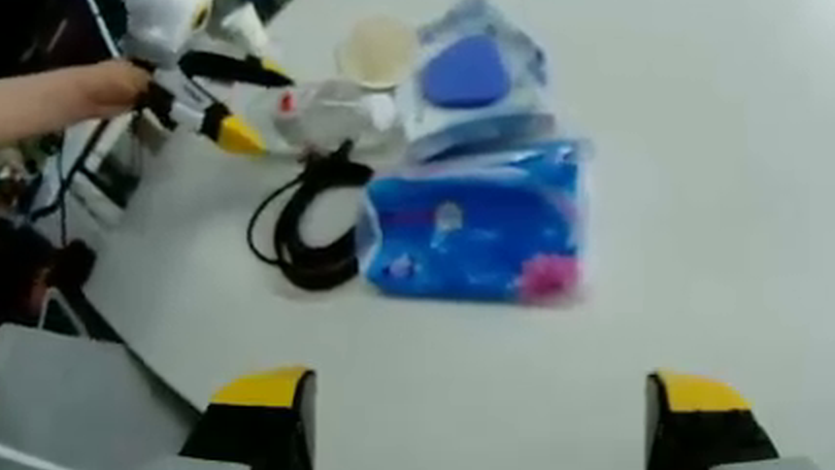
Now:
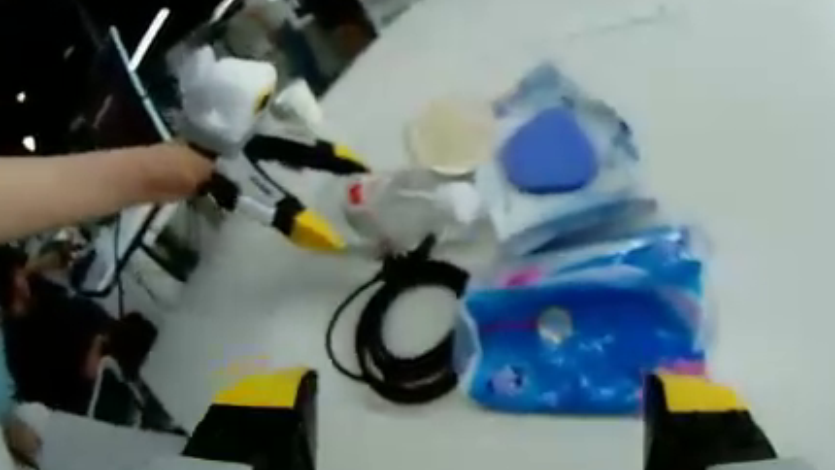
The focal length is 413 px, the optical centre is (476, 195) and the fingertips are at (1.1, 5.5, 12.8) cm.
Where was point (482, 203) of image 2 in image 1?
[398, 113]
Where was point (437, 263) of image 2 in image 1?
[353, 164]
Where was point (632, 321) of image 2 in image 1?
[516, 218]
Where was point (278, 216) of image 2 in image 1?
[207, 121]
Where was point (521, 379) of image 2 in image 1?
[414, 267]
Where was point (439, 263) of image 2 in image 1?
[355, 164]
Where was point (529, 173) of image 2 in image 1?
[443, 90]
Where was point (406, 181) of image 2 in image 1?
[332, 92]
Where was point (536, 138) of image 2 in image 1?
[455, 61]
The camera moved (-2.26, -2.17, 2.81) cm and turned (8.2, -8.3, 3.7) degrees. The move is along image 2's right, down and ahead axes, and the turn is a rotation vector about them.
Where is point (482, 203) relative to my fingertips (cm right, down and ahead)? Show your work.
Match in image 1: (398, 113)
Lens distortion: small
Corrected for the turn = (398, 113) rotated by (-8.2, 8.3, -3.7) degrees = (457, 177)
Shift in y = 177 - 203 = -26 px
Pixels from centre = 177 - 195 = -18 px
Depth = (focal length × move down - pixels from centre × move ahead) / shift = (413 × (-2.17) - (-18) × 2.81) / (-26) = (-896.21 - (-50.58)) / (-26) = -845.63 / (-26) = 32.5 cm
Right of the camera = (x - centre x) × depth / focal length = (482 - 476) × 32.5 / 413 = 0.5 cm
Down from the camera = (y - centre y) × depth / focal length = (203 - 195) × 32.5 / 413 = 0.6 cm
From the fingertips = (right, down, depth) - fingertips = (0.5, 0.6, 32.5) - (1.1, 5.5, 12.8) = (-0.6, -4.9, 19.7) cm
If I closed now, would that point be between the fingertips? no
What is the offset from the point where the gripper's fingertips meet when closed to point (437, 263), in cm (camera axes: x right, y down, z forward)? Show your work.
Match in image 1: (353, 164)
Lens distortion: small
Corrected for the turn = (353, 164) rotated by (-8.2, 8.3, -3.7) degrees = (416, 229)
Shift in y = 229 - 263 = -34 px
Pixels from centre = 229 - 195 = 34 px
Depth = (focal length × move down - pixels from centre × move ahead) / shift = (413 × (-2.17) - 34 × 2.81) / (-34) = (-896.21 - 95.54) / (-34) = -991.75 / (-34) = 29.2 cm
Right of the camera = (x - centre x) × depth / focal length = (437 - 476) × 29.2 / 413 = -2.8 cm
Down from the camera = (y - centre y) × depth / focal length = (263 - 195) × 29.2 / 413 = 4.8 cm
From the fingertips = (right, down, depth) - fingertips = (-2.8, 4.8, 29.2) - (1.1, 5.5, 12.8) = (-3.9, -0.7, 16.4) cm
If I closed now, would that point be between the fingertips? no
